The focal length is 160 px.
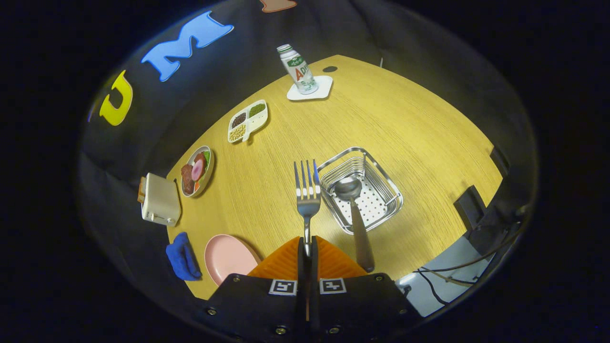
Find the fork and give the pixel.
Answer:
(307, 195)

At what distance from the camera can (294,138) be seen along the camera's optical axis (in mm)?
339

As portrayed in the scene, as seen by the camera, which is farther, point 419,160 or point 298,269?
point 419,160

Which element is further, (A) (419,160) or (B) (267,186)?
(B) (267,186)

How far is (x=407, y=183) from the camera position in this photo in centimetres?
20.8

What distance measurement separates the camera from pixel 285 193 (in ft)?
0.94

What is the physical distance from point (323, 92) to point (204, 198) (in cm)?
48.3

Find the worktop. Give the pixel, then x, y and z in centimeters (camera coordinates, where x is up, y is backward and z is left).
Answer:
(419, 133), at (9.4, -22.6, -20.3)

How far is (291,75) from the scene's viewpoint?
0.33 m

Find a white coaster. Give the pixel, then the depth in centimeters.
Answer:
[323,85], 37.5 centimeters

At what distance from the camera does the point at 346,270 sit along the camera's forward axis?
0.08 m

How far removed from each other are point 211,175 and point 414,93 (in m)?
0.62

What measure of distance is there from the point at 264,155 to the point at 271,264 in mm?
305

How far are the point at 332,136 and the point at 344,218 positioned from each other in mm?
183

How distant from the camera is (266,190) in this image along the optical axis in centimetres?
30.9

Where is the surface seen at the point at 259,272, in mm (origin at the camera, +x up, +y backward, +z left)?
(-70, -79, 32)

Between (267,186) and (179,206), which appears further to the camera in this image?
(179,206)

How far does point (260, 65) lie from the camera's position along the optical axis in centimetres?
42.4

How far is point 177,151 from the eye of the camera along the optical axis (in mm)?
550

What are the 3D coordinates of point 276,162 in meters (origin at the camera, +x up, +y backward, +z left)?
(0.039, -0.330, 0.071)
